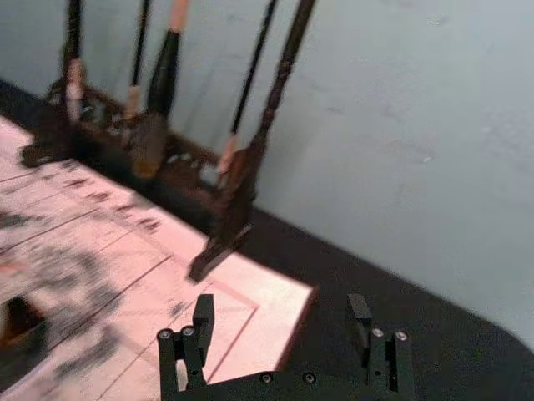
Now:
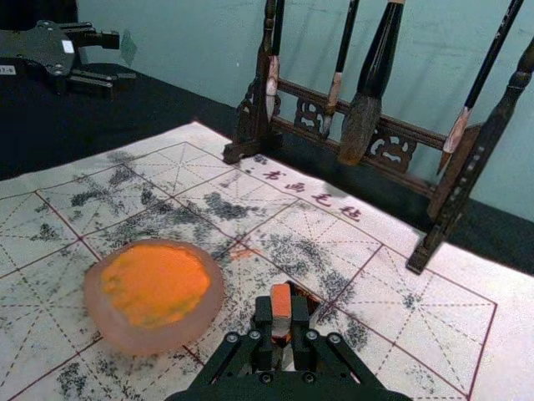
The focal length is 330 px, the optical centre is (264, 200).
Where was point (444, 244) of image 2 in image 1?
[230, 254]
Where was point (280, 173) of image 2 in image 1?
[87, 181]
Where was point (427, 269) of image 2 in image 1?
[206, 278]
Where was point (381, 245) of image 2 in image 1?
[168, 256]
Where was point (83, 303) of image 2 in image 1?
out of view
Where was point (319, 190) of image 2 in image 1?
[124, 201]
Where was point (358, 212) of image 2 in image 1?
[157, 224]
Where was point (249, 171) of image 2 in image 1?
[47, 177]
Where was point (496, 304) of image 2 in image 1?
[256, 307]
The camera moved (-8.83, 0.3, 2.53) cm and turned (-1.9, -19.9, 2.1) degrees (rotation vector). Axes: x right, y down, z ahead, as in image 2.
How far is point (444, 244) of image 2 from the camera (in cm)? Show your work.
Match in image 1: (230, 254)
Lens distortion: small
With the camera's turn undone = (230, 254) rotated by (1.9, 19.9, -2.1) degrees = (348, 243)
Shift in x = 348 − 444 = -96 px
Pixels from centre = 348 − 264 = 84 px
Depth = (focal length × move right − pixels from centre × move ahead) / shift = (330 × (-8.83) − 84 × 2.53) / (-96) = (-2913.9 − 212.52) / (-96) = -3126.42 / (-96) = 32.6 cm
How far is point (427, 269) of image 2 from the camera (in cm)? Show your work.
Match in image 1: (206, 278)
Lens distortion: small
With the camera's turn undone = (206, 278) rotated by (1.9, 19.9, -2.1) degrees = (324, 266)
Shift in x = 324 − 427 = -103 px
Pixels from centre = 324 − 264 = 60 px
Depth = (focal length × move right − pixels from centre × move ahead) / shift = (330 × (-8.83) − 60 × 2.53) / (-103) = (-2913.9 − 151.8) / (-103) = -3065.7 / (-103) = 29.8 cm
